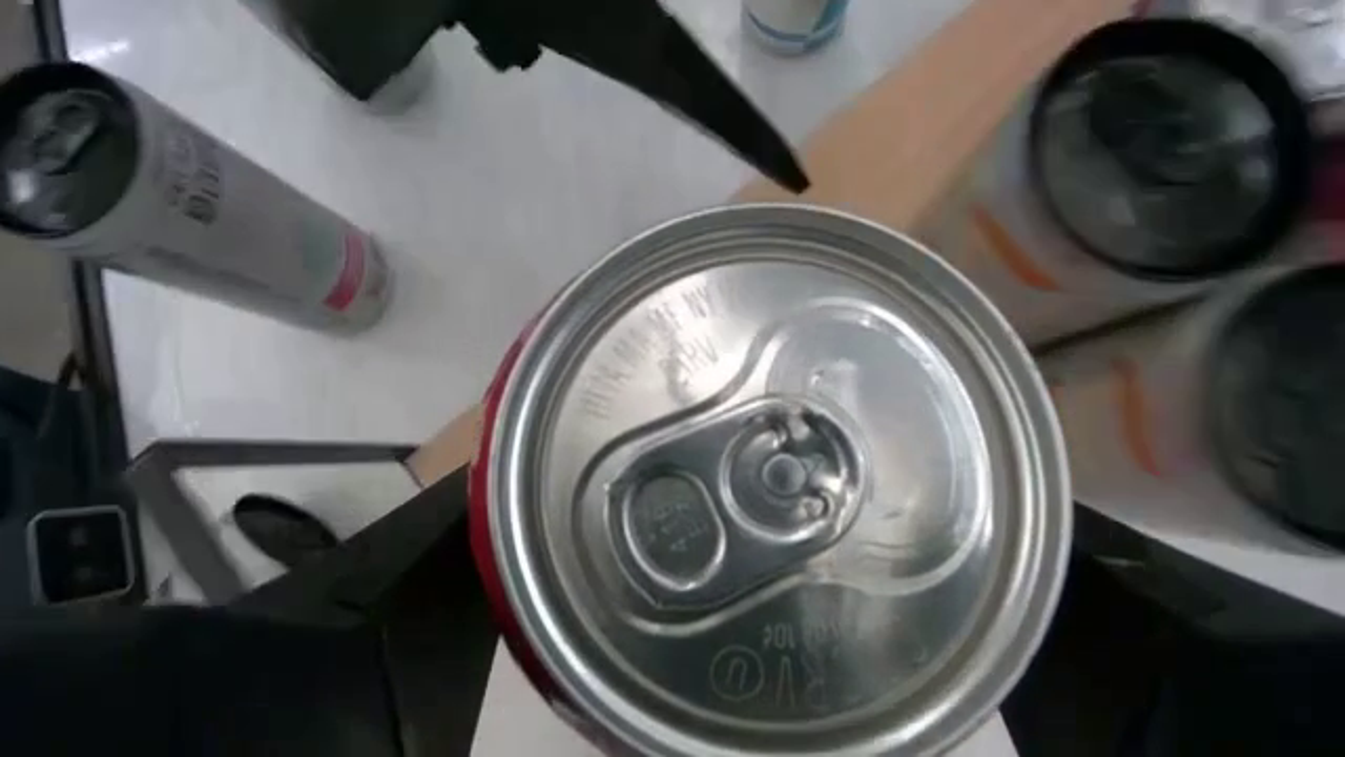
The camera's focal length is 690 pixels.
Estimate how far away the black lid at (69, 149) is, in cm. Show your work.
True size: about 5.1 cm
Edges: (69, 64), (69, 232)
Size in pixels = 232 - 64 = 168 px
Distance = focal length * true size / size in pixels = 690 * 5.1 / 168 = 20.9 cm
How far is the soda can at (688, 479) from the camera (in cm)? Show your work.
True size: about 6.1 cm
Edges: (469, 479), (1068, 479)
Size in pixels = 1068 - 469 = 599 px
Distance = focal length * true size / size in pixels = 690 * 6.1 / 599 = 7.0 cm
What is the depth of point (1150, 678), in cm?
6.2
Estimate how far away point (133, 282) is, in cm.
35.3
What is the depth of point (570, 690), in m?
0.063
